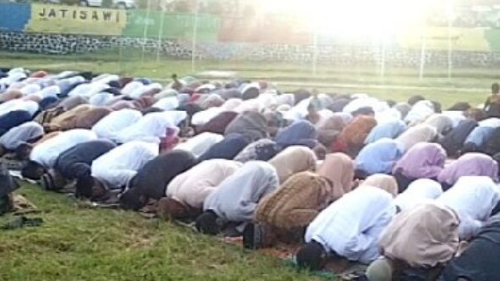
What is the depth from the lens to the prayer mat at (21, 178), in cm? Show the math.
Edges: (9, 169), (36, 183)
True span across the line of sight: about 32.3 cm
Apparent span = sqrt((36 - 9)^2 + (183 - 169)^2) = 30 px
Focal length: about 920 px
Depth = focal length * true span / apparent span = 920 * 32.3 / 30 = 990.5 cm
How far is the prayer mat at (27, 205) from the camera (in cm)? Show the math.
Edges: (13, 210), (39, 210)
True span across the line of sight: about 22.8 cm
Apparent span = 39 - 13 = 26 px
Depth = focal length * true span / apparent span = 920 * 22.8 / 26 = 806.8 cm
